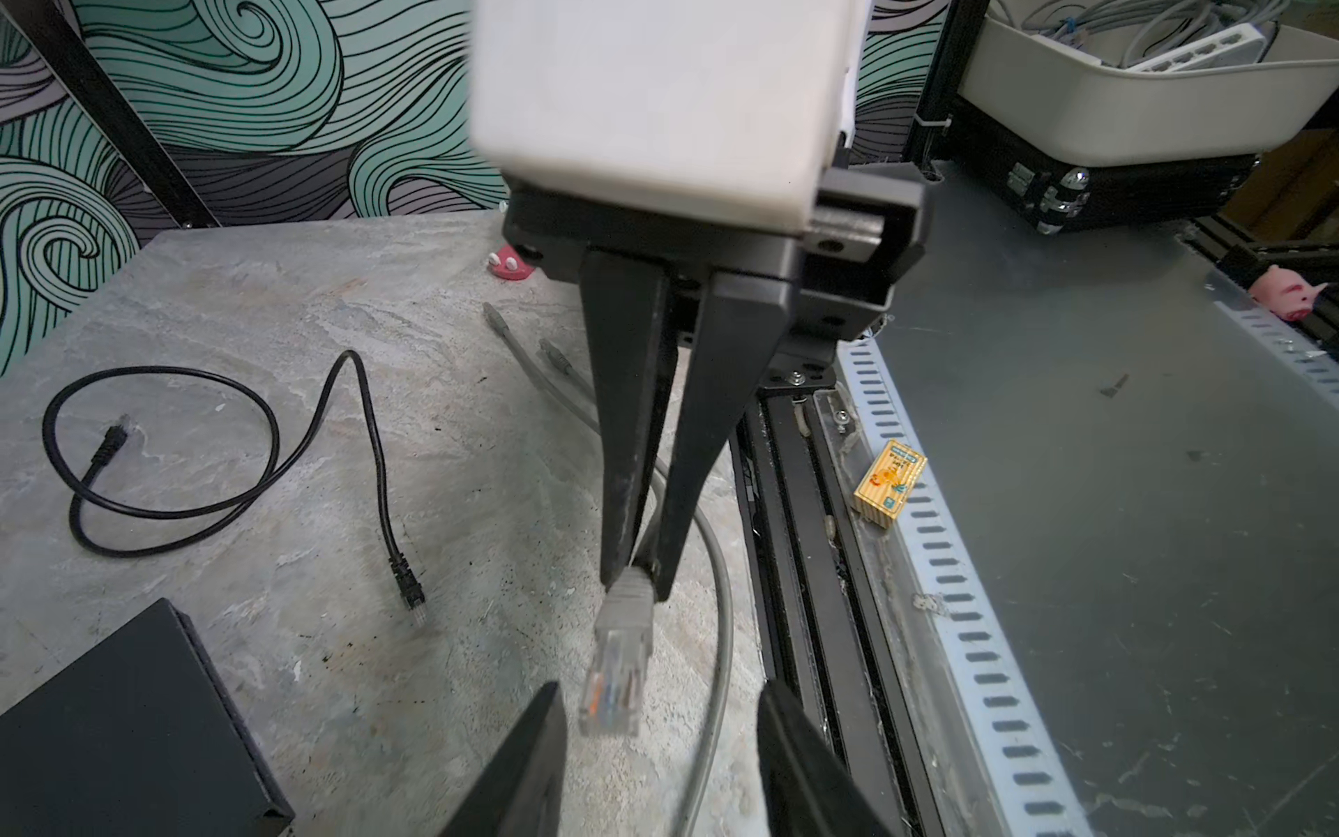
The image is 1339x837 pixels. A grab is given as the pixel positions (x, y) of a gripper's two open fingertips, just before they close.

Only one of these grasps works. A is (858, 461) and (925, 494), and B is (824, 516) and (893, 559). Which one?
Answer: A

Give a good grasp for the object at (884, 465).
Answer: [[852, 469], [921, 509]]

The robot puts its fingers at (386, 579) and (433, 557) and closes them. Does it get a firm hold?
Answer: Yes

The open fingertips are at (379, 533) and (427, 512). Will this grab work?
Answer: No

